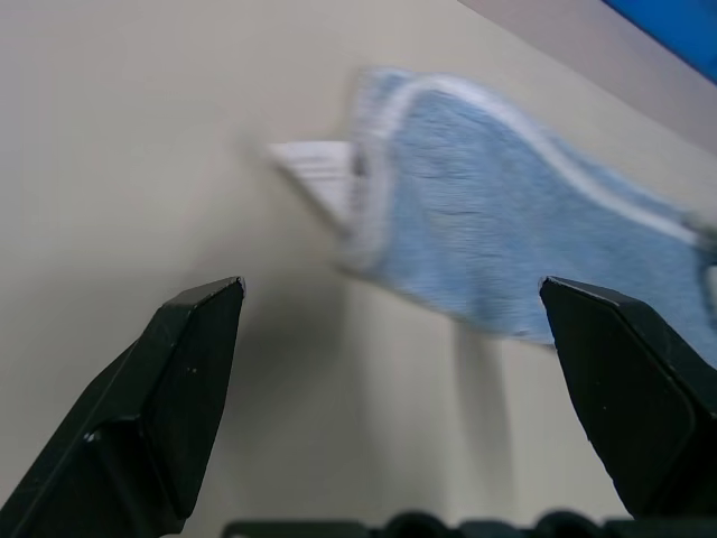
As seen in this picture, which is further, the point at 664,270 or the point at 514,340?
the point at 664,270

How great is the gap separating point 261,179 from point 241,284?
5.0 cm

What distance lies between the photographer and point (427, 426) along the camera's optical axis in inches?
5.07

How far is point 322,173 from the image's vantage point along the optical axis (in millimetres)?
144

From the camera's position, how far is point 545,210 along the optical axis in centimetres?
19.4

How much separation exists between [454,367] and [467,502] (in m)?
0.04

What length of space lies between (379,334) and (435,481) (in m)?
0.04

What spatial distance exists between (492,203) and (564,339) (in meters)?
0.09

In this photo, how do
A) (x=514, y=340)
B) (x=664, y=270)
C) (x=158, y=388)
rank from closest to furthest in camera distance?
(x=158, y=388)
(x=514, y=340)
(x=664, y=270)

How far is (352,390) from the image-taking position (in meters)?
0.12

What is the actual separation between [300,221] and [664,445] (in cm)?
10.5

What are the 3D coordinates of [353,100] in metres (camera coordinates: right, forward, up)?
(-0.002, 0.174, 0.068)

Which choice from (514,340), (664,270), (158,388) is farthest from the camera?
(664,270)

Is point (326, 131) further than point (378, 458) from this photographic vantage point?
Yes

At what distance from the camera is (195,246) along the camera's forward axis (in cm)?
11.9

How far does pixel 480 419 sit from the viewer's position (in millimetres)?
137

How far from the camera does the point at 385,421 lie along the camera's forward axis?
124mm

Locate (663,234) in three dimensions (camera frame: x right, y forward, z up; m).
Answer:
(0.173, 0.246, 0.022)

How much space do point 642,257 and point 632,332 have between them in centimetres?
18.4

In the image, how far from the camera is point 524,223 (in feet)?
0.60

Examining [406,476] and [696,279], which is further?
[696,279]

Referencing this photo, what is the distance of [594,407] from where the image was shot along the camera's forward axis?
81 mm

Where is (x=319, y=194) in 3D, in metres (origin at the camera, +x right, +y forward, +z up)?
(-0.012, 0.141, 0.025)
